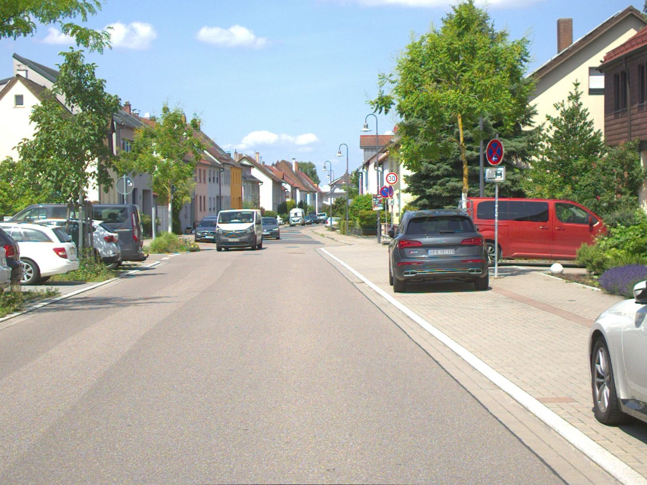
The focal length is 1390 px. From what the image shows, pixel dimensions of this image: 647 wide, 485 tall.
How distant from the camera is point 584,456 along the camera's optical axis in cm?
906

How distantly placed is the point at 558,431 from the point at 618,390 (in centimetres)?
54

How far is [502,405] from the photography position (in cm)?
1152

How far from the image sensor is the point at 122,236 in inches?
1532

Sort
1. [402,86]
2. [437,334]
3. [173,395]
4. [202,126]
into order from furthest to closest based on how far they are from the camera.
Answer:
[202,126] → [402,86] → [437,334] → [173,395]

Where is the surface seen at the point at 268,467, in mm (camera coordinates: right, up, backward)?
(-342, -1385, -8600)

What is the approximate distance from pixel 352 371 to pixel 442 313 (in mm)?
8238

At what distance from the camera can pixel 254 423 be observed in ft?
33.7

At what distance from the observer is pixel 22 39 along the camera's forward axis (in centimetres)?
2337

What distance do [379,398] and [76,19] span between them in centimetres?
1198

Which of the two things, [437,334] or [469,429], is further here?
[437,334]

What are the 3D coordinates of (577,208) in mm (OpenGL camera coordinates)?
(6839, 903, -37506)

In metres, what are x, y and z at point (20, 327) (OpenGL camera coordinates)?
(-4.37, -1.22, -19.88)

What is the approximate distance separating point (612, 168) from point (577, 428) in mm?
31860

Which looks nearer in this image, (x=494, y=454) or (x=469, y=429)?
(x=494, y=454)

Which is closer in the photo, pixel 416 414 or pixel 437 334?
pixel 416 414

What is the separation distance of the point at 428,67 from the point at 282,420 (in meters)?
22.0

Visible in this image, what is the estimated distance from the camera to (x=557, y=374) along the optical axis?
44.2 feet

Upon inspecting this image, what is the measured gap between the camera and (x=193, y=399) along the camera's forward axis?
457 inches

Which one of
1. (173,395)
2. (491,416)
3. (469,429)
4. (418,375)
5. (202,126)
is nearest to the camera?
(469,429)

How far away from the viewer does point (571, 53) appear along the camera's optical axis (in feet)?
240

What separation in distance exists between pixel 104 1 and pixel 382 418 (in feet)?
42.5

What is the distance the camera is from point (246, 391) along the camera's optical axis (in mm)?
12188
